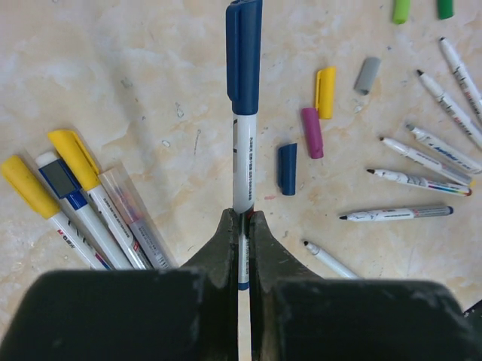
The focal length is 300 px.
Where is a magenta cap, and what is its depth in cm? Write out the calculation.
Pixel: (309, 113)
Endpoints: (309, 107), (317, 158)
Size in pixels = √((317 − 309)² + (158 − 107)²) = 52 px
Actual size ≈ 4.1 cm
Depth = focal length × actual size / size in pixels = 300 × 4.1 / 52 = 23.7 cm
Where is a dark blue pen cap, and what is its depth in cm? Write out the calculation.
Pixel: (287, 153)
Endpoints: (286, 195), (287, 145)
Size in pixels = √((287 − 286)² + (195 − 145)²) = 50 px
Actual size ≈ 3.9 cm
Depth = focal length × actual size / size in pixels = 300 × 3.9 / 50 = 23.4 cm
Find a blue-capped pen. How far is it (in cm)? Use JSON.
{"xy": [243, 13], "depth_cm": 9.9}
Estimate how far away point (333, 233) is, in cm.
26.4
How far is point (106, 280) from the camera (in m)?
0.03
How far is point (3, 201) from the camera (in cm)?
18.2
